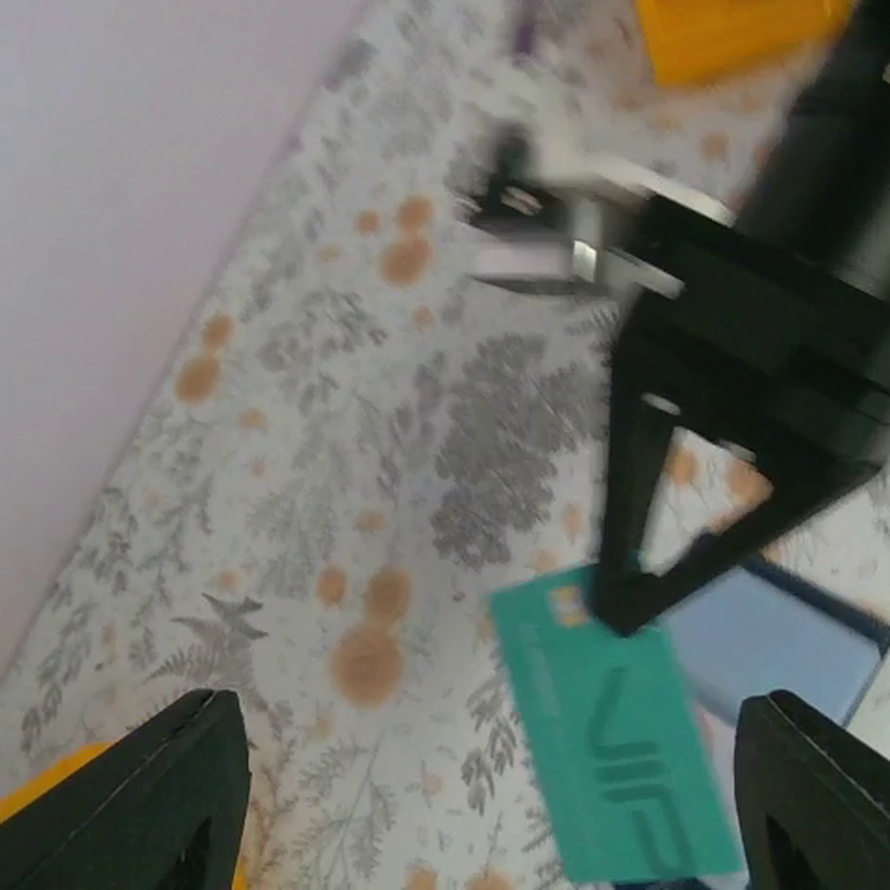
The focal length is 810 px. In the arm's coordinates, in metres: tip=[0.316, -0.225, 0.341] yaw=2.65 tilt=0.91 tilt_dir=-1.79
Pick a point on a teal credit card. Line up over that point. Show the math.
Teal credit card: at (625, 742)
Spot straight below the gripper: (667, 774)
Offset right in the picture: about -0.011 m
Offset up in the picture: about 0.008 m
Picture right, in the arm's axes = (cos(yaw), sin(yaw)) = (cos(2.65), sin(2.65)) = (-0.882, 0.472)
Picture up, in the arm's axes = (-sin(yaw), cos(yaw)) = (-0.472, -0.882)
Move = offset right * picture right + offset up * picture up = -0.011 * (-0.882, 0.472) + 0.008 * (-0.472, -0.882) = (0.006, -0.012) m
Goal = tip + move = (0.316, -0.225) + (0.006, -0.012) = (0.322, -0.237) m
Distance to move = sqrt(0.006^2 + (-0.012)^2) = 0.013 m
Lined up before moving (within 0.02 m)? 0.013 < 0.02, so yes
